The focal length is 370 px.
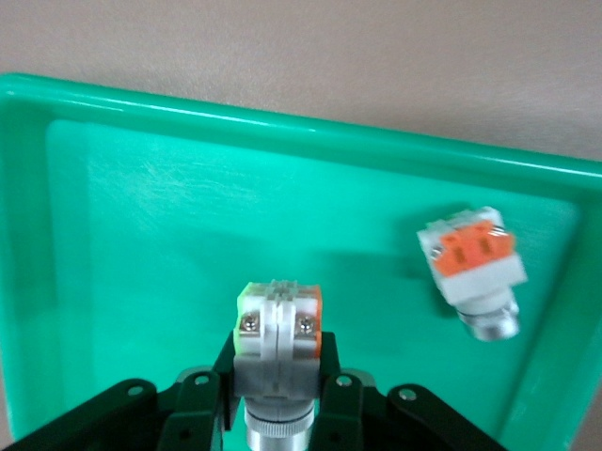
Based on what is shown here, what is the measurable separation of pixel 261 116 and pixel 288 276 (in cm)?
9.3

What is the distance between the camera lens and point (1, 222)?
0.658ft

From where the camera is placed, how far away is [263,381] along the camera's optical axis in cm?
12.9

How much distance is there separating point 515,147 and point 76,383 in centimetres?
31.4

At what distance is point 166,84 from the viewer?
190 millimetres

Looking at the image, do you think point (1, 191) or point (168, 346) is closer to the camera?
point (1, 191)

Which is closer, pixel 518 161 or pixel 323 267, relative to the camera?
pixel 518 161

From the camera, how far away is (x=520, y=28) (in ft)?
0.545

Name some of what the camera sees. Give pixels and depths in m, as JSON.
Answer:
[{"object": "green tray", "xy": [141, 234], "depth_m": 0.216}, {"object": "whitish-silver button", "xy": [280, 315], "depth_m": 0.131}]

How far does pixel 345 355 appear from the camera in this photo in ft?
0.733

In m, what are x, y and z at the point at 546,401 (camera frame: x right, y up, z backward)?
(0.134, -0.096, -0.200)

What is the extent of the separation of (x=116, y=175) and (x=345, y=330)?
16.1 centimetres

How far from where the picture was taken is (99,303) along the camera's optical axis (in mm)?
233

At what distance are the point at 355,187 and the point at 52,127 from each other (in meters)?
0.171

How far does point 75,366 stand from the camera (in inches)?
9.86

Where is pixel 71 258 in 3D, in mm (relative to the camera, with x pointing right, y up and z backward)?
(-146, -18, -226)

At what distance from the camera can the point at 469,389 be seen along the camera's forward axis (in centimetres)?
22.1

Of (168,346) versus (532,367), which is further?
(168,346)
